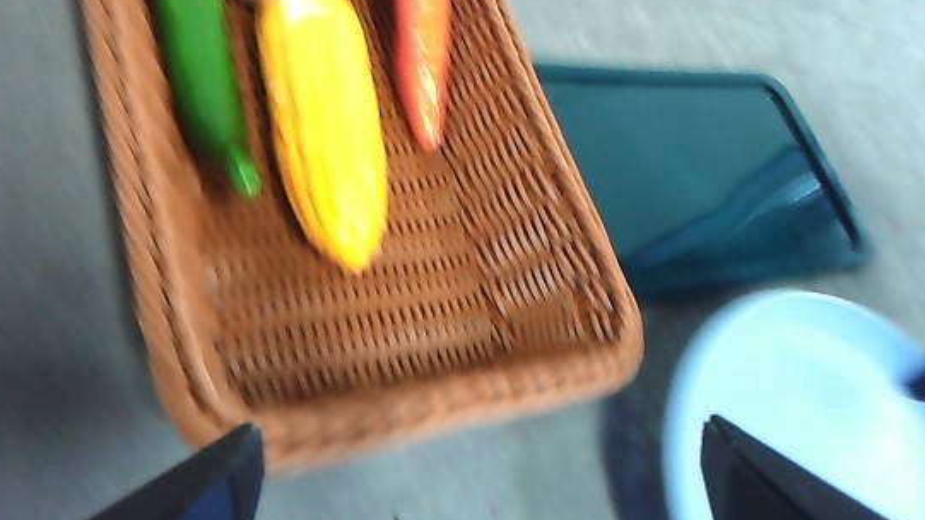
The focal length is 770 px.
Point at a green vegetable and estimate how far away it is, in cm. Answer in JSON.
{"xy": [200, 33], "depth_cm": 33.6}
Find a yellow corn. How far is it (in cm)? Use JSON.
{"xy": [322, 125], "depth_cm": 32.1}
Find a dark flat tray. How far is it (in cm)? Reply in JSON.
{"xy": [695, 170], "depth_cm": 50.9}
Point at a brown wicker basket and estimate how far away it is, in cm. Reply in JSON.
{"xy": [440, 339], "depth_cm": 35.1}
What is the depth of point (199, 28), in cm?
33.7
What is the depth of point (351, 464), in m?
0.32
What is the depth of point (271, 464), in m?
0.24
